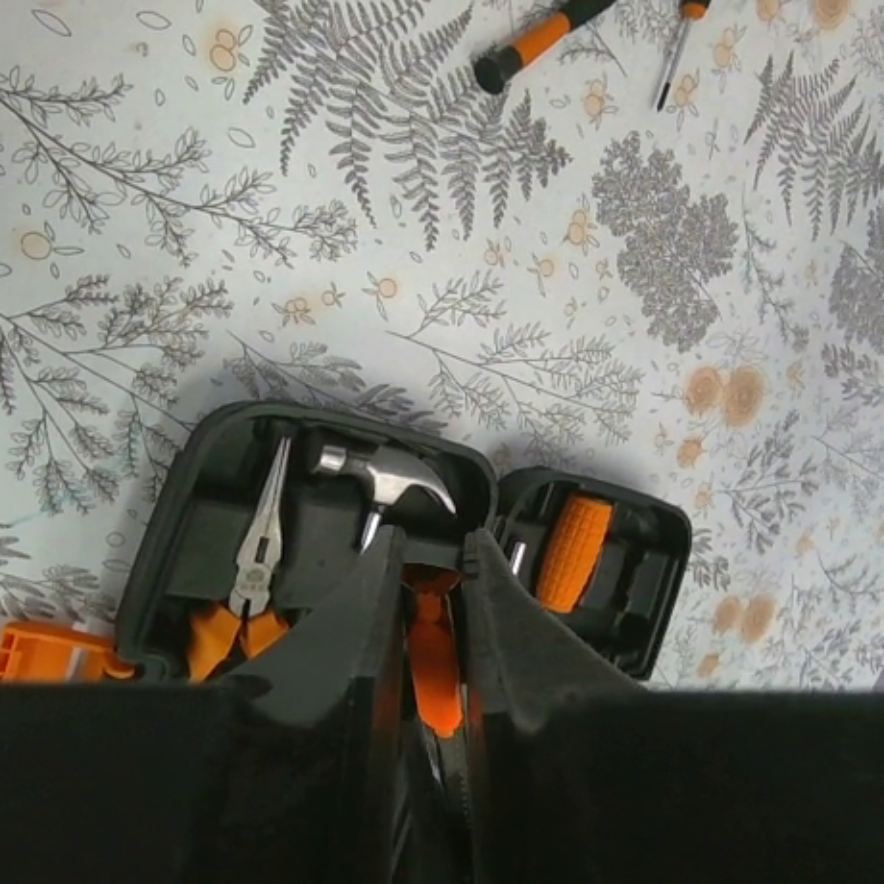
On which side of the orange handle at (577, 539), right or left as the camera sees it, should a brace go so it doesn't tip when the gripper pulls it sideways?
left
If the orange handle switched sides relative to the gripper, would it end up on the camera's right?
no
